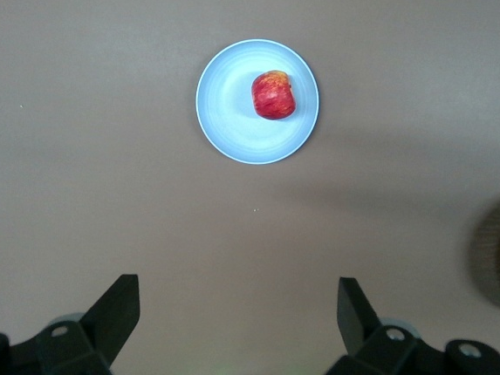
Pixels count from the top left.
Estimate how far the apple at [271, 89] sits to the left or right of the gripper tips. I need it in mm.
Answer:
Right: 26 millimeters.
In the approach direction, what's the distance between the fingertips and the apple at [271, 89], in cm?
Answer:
34 centimeters.
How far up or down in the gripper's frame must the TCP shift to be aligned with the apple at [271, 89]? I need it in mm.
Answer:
Up: 149 millimeters.
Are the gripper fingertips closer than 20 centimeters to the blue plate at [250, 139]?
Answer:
No.
